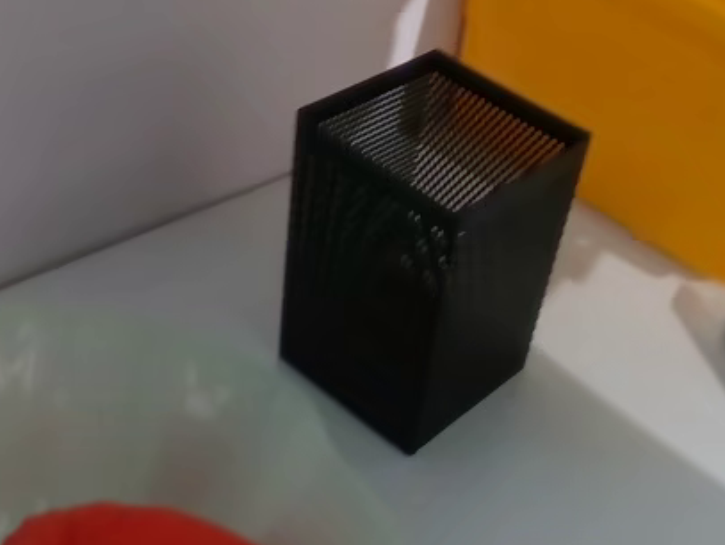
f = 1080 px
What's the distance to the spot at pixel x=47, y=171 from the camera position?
~42.2 cm
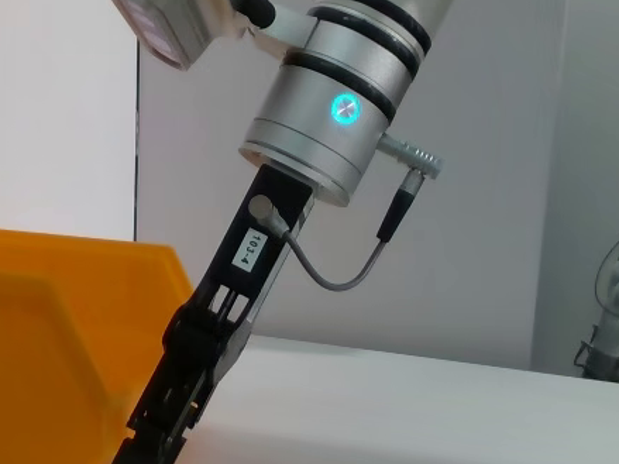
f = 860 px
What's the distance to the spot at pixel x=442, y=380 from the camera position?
~70.8 cm
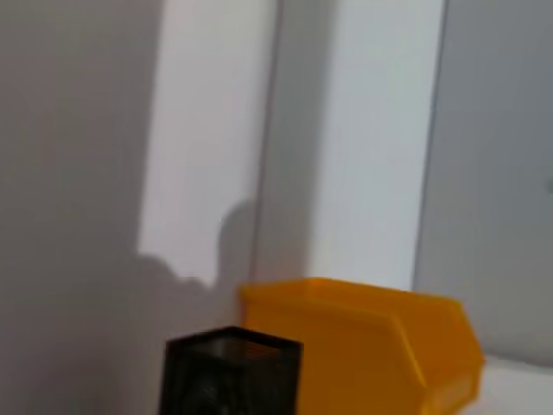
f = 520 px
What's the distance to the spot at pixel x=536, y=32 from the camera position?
~58.0 cm
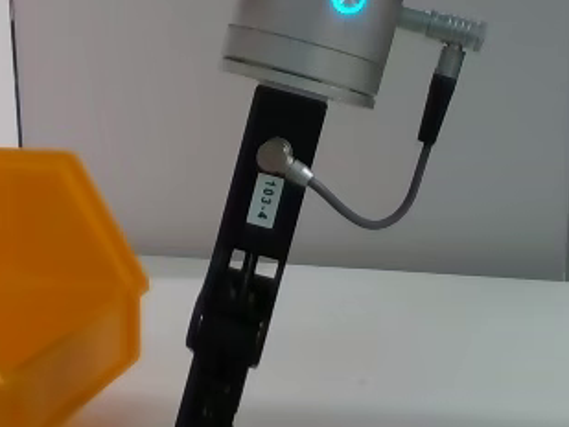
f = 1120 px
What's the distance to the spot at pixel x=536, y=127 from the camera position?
~76.5 cm
